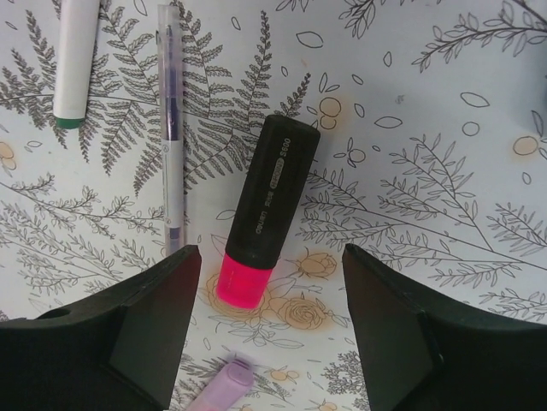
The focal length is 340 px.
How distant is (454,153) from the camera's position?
138 millimetres

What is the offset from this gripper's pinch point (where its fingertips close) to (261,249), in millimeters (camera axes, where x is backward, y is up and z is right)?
(-12, 0, -4)

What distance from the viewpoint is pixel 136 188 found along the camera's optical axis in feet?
0.59

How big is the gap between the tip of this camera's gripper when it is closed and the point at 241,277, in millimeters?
31

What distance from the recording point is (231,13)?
128 millimetres

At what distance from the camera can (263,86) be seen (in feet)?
0.46

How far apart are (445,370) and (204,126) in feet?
0.43

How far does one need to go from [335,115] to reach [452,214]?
7.0 centimetres

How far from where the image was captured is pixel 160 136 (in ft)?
0.53

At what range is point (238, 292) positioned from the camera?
0.581ft

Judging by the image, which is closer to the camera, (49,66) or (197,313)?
(49,66)

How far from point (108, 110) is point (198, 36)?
0.06 meters

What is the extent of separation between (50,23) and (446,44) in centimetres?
16.1

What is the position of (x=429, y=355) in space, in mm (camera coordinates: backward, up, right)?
(-66, -29, 31)

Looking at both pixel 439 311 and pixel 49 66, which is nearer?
pixel 439 311

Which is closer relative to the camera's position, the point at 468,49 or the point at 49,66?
the point at 468,49

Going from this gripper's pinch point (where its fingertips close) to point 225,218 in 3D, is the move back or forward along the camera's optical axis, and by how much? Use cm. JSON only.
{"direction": "forward", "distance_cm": 2.8}

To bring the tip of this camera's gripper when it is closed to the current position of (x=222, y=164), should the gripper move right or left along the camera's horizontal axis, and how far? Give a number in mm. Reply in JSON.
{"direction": "left", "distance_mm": 23}

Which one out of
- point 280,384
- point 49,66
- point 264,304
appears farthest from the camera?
point 280,384

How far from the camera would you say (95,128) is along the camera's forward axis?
0.541 feet

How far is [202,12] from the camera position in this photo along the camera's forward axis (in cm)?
13.0

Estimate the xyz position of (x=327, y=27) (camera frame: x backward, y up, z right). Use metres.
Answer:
(-0.124, 0.067, 0.020)

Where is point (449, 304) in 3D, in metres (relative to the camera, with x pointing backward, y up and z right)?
(-0.082, -0.024, 0.044)

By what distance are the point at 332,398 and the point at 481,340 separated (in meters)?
0.22

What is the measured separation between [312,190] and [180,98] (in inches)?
2.81

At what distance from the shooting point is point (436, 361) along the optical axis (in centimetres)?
6.4

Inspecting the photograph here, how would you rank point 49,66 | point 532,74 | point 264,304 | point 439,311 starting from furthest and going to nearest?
point 264,304 > point 49,66 > point 532,74 > point 439,311
